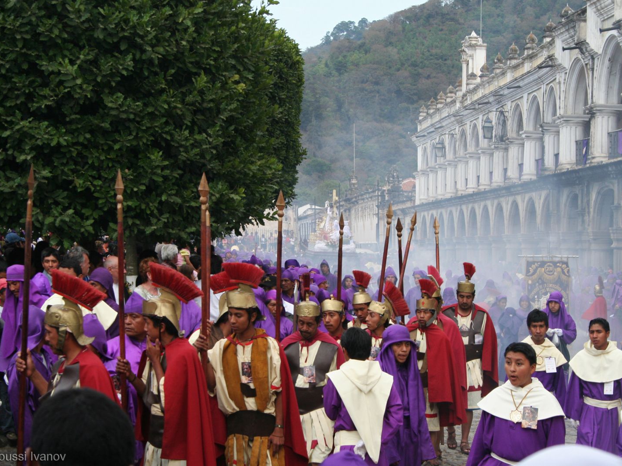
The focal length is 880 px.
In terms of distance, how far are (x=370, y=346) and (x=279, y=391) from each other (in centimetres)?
80

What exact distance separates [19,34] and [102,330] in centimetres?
603

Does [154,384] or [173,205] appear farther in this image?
[173,205]

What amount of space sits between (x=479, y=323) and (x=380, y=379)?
4225 mm

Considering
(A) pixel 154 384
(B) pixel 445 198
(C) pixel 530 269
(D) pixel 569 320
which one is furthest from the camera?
(B) pixel 445 198

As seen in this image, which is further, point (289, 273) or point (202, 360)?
point (289, 273)

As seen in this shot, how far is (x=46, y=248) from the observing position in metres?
10.3

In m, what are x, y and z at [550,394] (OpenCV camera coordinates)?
(1.67, 1.13, 6.08)

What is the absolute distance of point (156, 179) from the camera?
38.7 ft

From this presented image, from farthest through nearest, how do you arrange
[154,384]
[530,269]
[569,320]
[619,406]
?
[530,269] > [569,320] > [619,406] > [154,384]

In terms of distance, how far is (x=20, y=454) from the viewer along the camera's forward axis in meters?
5.56

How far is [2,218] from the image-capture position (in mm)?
11387

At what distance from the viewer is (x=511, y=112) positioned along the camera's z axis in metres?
38.6

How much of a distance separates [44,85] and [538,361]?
7.06m

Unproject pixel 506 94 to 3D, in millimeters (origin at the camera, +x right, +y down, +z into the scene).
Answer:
(8667, -6152, 38722)

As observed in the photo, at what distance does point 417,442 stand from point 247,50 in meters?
7.36

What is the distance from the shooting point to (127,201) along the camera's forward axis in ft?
38.1

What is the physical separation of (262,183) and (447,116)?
37.5 meters

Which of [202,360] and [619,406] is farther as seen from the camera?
[619,406]

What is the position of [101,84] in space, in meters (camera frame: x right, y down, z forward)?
(-2.75, -1.95, 11.54)

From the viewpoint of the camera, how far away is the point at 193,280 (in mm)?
10750

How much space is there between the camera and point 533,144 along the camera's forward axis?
36278 millimetres

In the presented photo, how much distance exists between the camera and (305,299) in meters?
8.31
